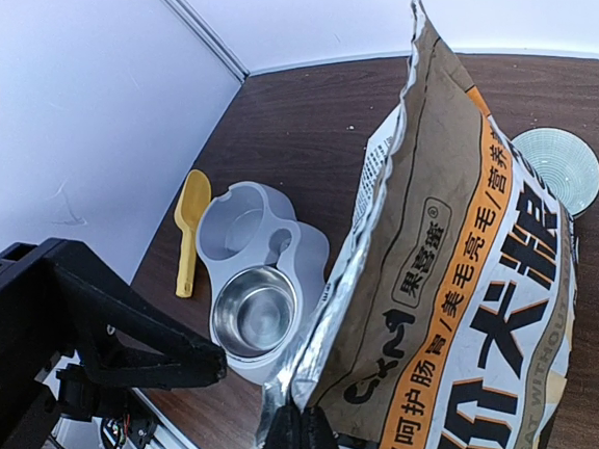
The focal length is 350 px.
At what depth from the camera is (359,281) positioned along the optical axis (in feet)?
0.347

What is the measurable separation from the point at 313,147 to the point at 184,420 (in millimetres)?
469

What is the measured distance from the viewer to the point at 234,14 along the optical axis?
26.24 inches

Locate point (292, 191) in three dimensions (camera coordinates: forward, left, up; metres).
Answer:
(0.541, 0.010, 0.050)

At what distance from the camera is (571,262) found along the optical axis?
155 mm

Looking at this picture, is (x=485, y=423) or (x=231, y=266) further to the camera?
(x=231, y=266)

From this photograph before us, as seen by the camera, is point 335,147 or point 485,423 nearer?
point 485,423

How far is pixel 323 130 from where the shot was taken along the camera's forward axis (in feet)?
1.883

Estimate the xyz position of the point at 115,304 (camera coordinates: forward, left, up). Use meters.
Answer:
(0.111, 0.065, -0.028)

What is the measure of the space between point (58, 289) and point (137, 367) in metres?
0.045

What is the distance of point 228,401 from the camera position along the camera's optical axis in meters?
0.419

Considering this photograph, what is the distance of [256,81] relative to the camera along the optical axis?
2.563ft

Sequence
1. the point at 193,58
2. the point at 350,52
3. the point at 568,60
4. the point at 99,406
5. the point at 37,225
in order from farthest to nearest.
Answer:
the point at 193,58, the point at 350,52, the point at 37,225, the point at 99,406, the point at 568,60

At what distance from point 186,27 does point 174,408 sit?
0.795 metres

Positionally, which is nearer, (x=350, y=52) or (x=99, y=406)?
(x=99, y=406)

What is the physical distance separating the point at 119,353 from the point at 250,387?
0.317 metres

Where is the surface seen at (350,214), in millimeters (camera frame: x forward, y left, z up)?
(464, -68, 13)

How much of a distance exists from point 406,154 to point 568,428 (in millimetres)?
314

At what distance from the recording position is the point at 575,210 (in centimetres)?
26.4

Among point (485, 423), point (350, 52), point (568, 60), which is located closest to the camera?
point (485, 423)

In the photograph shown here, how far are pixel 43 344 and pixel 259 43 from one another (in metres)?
0.767

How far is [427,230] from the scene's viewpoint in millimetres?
123

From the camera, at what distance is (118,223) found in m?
0.671
